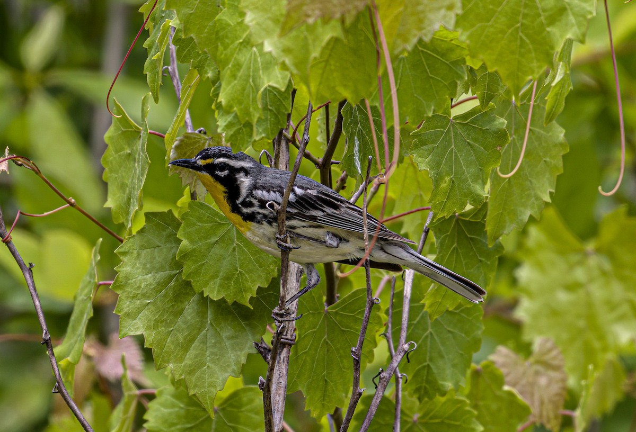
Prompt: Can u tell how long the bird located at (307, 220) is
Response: 132 mm.

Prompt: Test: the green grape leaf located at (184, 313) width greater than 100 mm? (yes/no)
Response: No.

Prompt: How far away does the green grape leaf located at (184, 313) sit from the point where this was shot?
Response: That's 362 mm.

